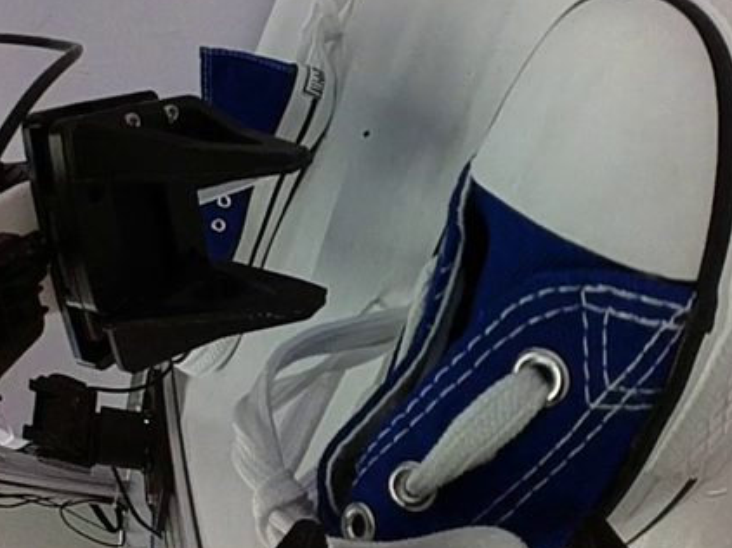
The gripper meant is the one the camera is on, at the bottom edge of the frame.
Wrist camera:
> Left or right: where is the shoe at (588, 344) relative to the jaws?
right
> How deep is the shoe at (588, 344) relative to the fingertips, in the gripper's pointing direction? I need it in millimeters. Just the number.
10
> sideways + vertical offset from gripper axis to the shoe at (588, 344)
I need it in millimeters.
right by 19 / up by 35
